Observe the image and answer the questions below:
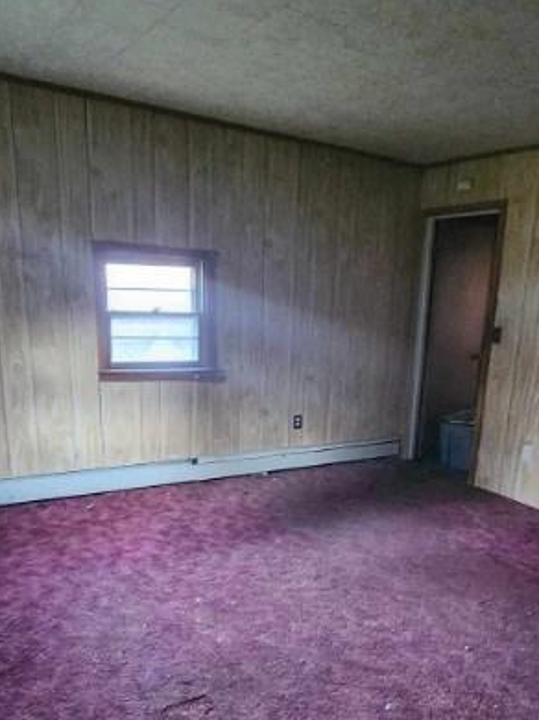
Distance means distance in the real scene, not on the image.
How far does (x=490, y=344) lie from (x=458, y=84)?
193 centimetres

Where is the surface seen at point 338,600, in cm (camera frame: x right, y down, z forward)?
(34, 117, 273)

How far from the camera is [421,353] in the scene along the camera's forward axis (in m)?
5.37

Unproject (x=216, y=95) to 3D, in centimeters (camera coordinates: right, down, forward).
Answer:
(-30, -150, 382)

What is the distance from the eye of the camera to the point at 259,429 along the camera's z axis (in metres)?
4.71

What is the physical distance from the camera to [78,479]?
4014mm

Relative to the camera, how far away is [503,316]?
4.51 metres

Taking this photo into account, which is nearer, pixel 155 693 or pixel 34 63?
pixel 155 693

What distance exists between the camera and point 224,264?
14.7 ft

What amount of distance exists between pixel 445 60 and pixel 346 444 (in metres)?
2.99

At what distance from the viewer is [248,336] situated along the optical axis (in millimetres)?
4614

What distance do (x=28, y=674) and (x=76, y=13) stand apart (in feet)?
9.00

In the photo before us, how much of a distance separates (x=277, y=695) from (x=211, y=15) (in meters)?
2.77

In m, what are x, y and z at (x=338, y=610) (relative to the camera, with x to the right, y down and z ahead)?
(0.33, 1.18, 2.64)

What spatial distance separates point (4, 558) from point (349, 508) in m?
2.19

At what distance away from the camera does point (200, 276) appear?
4424mm

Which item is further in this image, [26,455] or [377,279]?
[377,279]

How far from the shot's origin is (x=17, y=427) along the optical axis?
3792 millimetres

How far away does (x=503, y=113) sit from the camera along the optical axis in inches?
147

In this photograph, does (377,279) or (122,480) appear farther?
(377,279)

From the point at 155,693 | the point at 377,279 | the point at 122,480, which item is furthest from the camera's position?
the point at 377,279

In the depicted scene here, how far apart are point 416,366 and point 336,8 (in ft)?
10.7

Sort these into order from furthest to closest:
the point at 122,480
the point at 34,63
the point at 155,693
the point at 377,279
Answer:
the point at 377,279, the point at 122,480, the point at 34,63, the point at 155,693
